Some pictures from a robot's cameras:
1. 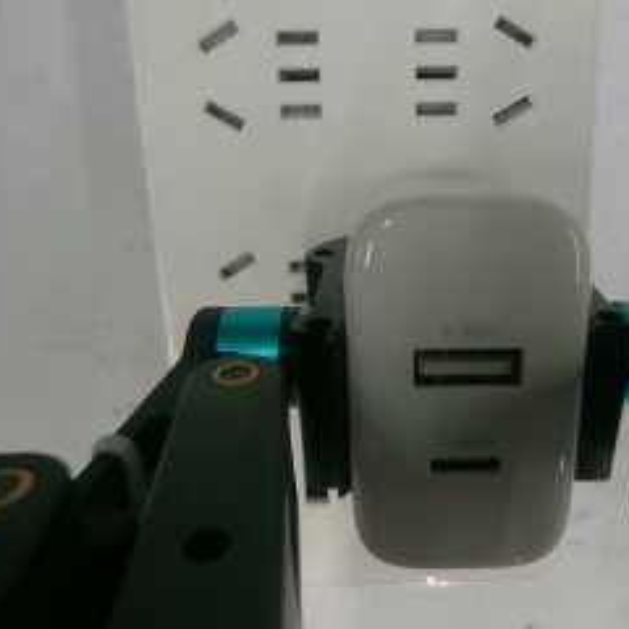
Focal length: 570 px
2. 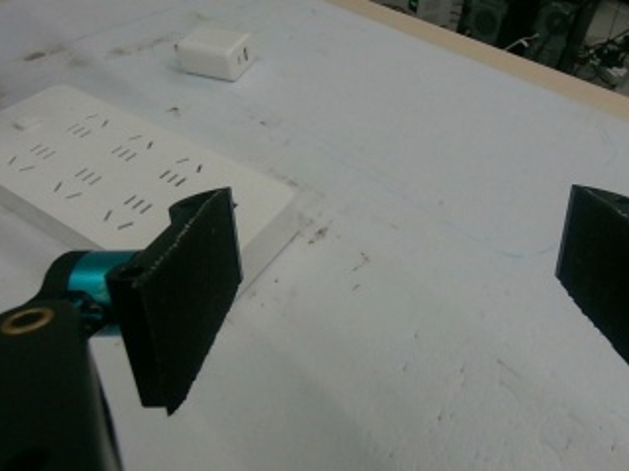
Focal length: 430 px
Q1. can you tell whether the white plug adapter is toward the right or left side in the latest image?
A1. Left

